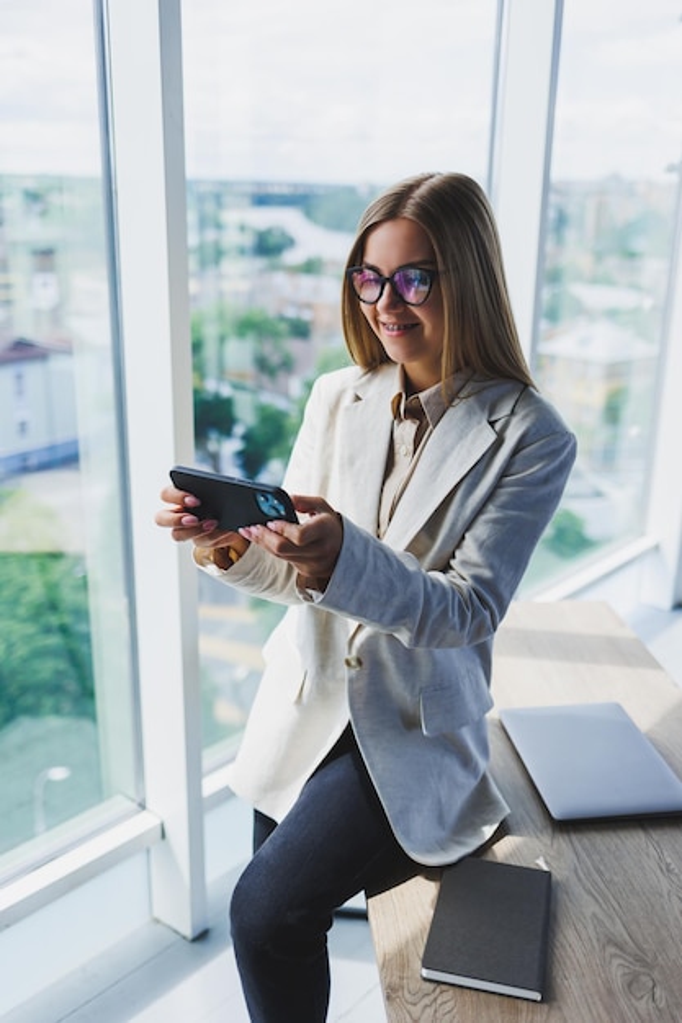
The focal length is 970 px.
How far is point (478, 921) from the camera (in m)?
1.40
